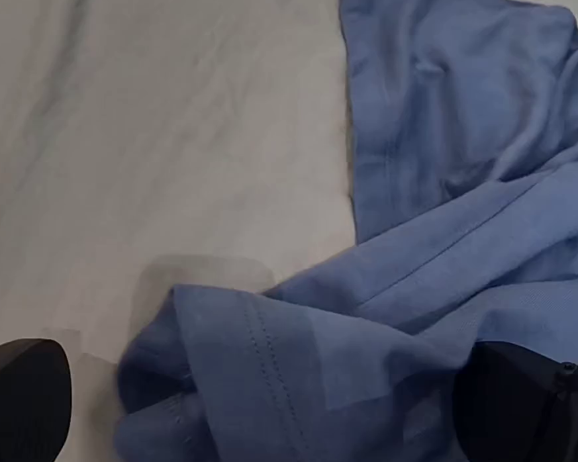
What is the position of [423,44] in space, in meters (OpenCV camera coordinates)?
(0.081, -0.106, 0.193)

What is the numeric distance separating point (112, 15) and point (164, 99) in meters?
0.073

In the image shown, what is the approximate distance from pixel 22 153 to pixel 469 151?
193mm

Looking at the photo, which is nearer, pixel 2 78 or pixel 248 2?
pixel 2 78

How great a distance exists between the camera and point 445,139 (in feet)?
0.542

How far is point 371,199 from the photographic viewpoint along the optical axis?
0.151m

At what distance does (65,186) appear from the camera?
0.410ft

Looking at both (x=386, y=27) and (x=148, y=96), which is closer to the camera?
(x=148, y=96)

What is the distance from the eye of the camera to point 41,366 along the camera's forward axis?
7.6 cm

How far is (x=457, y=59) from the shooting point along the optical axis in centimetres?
18.5

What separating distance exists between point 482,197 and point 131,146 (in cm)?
13.5

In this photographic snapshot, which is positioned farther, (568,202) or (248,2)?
(248,2)

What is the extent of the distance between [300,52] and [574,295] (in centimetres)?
16.7

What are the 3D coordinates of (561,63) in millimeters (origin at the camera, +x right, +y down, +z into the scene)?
(190, -105, 198)

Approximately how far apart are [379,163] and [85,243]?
0.121 metres

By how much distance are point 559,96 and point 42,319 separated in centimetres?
28.7

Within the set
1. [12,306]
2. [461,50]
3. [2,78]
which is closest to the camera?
[12,306]

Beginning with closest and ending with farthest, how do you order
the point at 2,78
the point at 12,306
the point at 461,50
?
the point at 12,306 < the point at 2,78 < the point at 461,50

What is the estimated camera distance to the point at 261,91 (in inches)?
6.48

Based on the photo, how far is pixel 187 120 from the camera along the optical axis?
0.490ft

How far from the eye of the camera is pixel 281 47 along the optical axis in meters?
0.180

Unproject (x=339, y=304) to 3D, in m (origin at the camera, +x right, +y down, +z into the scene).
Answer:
(0.015, 0.022, 0.111)

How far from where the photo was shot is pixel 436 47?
0.623 feet
